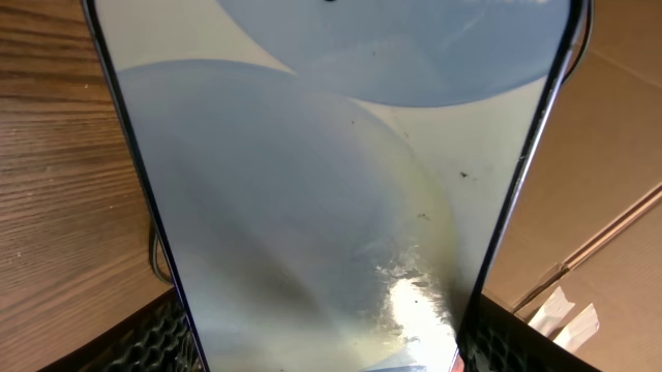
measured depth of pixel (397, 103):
61 millimeters.
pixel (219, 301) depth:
85 millimeters.
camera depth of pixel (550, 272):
787 millimeters.
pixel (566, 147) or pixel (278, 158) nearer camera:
Pixel (278, 158).
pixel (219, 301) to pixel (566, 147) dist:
828 millimeters.
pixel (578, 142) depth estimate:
700 millimeters.
